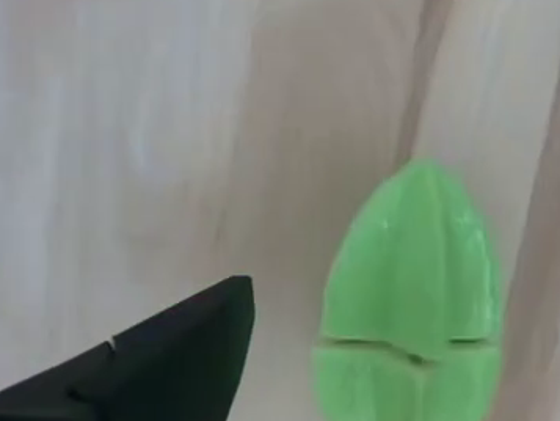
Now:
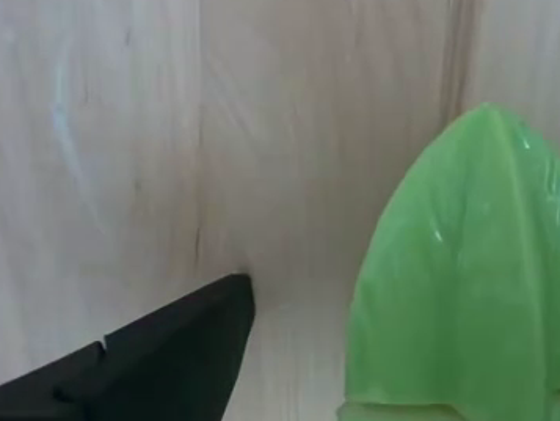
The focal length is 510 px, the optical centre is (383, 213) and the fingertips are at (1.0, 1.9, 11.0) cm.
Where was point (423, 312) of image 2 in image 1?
[369, 278]
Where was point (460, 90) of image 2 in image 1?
[408, 145]
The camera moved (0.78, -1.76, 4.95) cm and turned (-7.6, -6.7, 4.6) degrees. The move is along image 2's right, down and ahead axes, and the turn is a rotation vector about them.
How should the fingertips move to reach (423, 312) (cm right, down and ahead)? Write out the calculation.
Same point in image 1: (369, 278)
Lens distortion: small
Corrected for the turn = (369, 278) rotated by (7.6, 6.7, -4.6) degrees = (431, 209)
Disparity in y = 209 − 312 = -103 px
Pixels from centre = 209 − 213 = -4 px
Depth = (focal length × move down − pixels from centre × move ahead) / disparity = (510 × (-1.76) − (-4) × 4.95) / (-103) = (-897.6 − (-19.8)) / (-103) = -877.8 / (-103) = 8.5 cm
Right of the camera = (x − centre x) × depth / focal length = (423 − 383) × 8.5 / 510 = 0.7 cm
Down from the camera = (y − centre y) × depth / focal length = (312 − 213) × 8.5 / 510 = 1.6 cm
From the fingertips = (right, down, depth) − fingertips = (0.7, 1.6, 8.5) − (1.0, 1.9, 11.0) = (-0.3, -0.3, -2.5) cm
Is that point where the fingertips would close? maybe
